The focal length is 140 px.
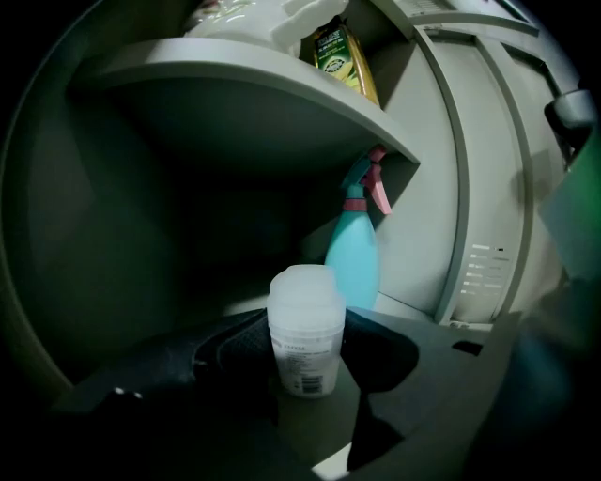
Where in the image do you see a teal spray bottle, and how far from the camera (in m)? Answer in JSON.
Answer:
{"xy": [353, 259], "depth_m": 0.150}

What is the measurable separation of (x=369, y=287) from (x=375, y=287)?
11 mm

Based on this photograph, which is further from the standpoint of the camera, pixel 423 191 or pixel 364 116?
pixel 423 191

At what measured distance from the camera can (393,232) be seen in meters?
0.170

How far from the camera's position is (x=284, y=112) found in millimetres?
85

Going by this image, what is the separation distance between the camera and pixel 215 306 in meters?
0.175

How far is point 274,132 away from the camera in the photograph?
0.115 m

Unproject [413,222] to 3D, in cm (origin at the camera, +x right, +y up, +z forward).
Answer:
(13.7, 2.1, 14.7)

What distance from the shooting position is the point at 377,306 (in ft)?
0.546

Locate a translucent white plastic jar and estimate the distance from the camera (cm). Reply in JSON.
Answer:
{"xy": [305, 329], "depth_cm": 6.5}

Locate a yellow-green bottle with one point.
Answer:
[339,56]

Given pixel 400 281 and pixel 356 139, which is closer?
pixel 356 139

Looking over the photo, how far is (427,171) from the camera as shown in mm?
123

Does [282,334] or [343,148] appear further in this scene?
[343,148]

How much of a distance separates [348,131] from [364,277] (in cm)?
15.1

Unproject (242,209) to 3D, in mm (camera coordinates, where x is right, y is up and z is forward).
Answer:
(-152, 77, 344)

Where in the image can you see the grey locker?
(235,102)

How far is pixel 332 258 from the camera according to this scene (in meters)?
0.163

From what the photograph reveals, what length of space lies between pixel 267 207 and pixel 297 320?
350 millimetres

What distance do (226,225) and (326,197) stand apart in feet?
0.814

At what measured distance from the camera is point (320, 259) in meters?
0.337
